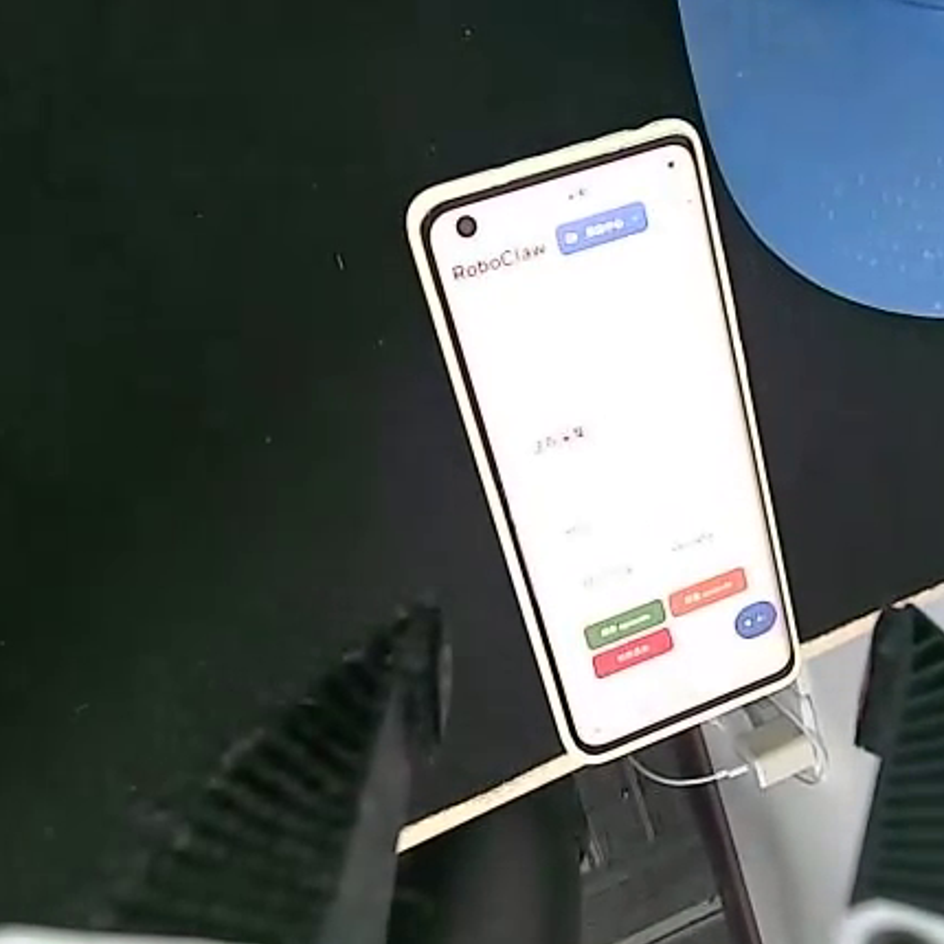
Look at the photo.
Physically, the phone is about 0.165 meters in length.
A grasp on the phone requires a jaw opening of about 0.078 meters.
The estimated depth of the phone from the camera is 0.263 meters.
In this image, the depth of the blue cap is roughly 0.237 meters.
